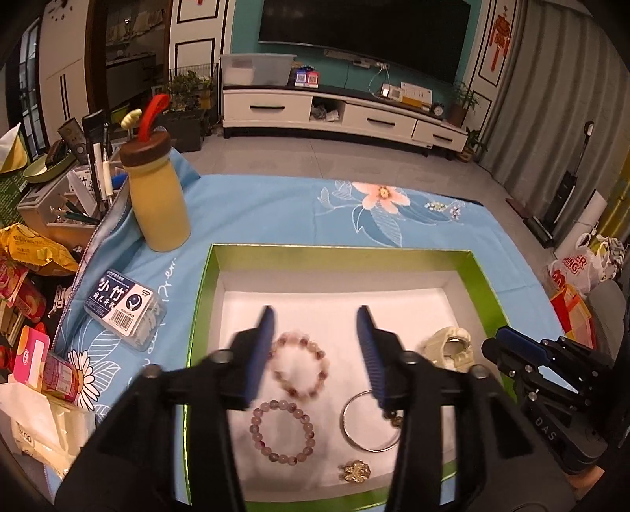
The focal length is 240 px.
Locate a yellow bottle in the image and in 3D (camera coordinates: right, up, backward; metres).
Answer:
(158, 197), at (-0.174, 0.058, -0.223)

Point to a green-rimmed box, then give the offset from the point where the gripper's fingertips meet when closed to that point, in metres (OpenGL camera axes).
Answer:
[201, 315], offset (-0.082, -0.013, -0.027)

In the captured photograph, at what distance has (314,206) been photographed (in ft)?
1.204

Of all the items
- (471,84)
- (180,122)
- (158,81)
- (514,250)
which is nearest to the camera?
(514,250)

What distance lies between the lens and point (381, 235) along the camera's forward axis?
1.140 feet

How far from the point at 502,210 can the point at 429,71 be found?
4.338 ft

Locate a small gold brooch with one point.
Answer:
(354, 471)

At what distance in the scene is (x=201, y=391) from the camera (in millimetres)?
59

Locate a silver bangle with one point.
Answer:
(368, 422)

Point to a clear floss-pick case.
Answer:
(126, 311)

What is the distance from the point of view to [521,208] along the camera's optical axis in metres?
1.613

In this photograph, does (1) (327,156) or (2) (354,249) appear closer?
(2) (354,249)

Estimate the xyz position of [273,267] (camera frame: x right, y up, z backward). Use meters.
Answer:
(-0.038, -0.016, -0.220)

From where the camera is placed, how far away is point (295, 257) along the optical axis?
0.213 metres

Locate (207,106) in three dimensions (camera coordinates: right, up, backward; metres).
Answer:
(-0.779, 1.039, -1.408)

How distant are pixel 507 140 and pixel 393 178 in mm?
1631

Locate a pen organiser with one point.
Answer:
[59, 209]

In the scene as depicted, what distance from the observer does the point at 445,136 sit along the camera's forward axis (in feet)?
5.635

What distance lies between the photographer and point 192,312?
22.1cm

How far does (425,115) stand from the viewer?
1568mm

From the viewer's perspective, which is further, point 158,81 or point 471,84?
point 158,81

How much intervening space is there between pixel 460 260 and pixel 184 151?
1.674 metres

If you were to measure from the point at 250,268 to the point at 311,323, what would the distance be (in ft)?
0.266
